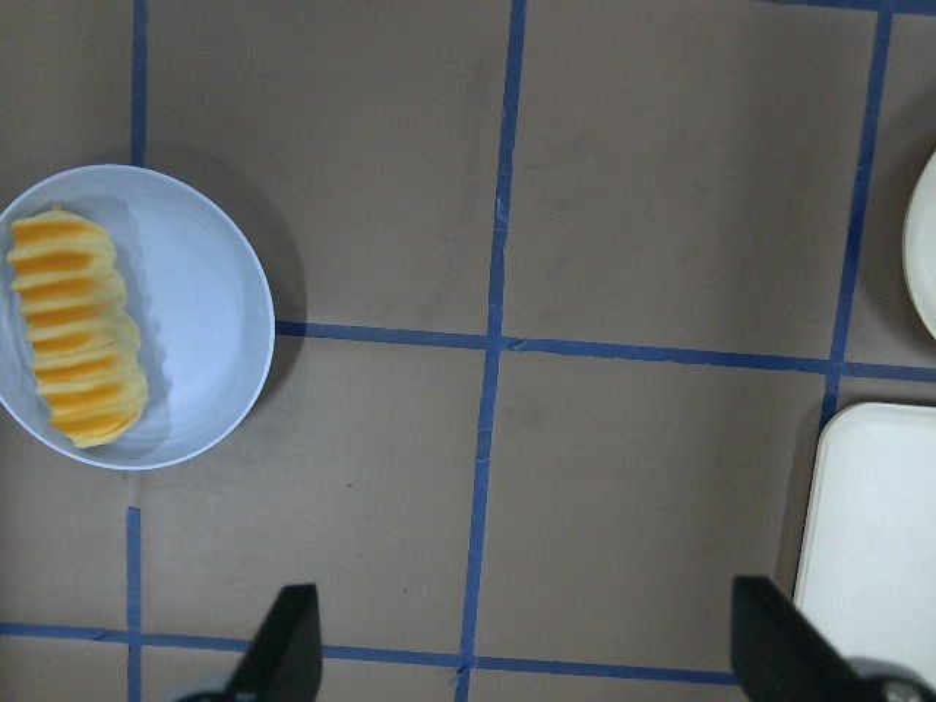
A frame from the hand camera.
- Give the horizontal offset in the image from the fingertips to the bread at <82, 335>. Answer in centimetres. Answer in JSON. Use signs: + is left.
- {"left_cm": 25.7}
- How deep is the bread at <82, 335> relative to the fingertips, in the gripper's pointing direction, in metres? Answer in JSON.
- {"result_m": 0.272}
